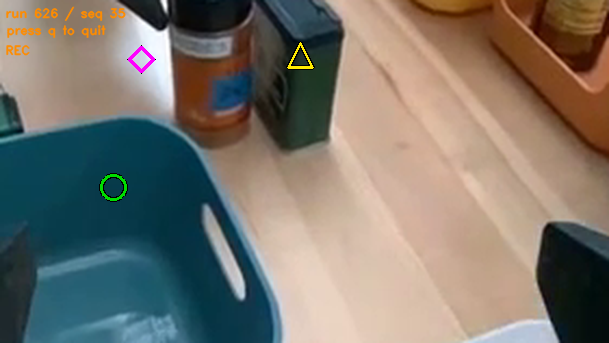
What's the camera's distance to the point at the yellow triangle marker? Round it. 37 centimetres.
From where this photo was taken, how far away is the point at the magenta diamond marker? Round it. 47 centimetres.
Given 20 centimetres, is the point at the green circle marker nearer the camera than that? No.
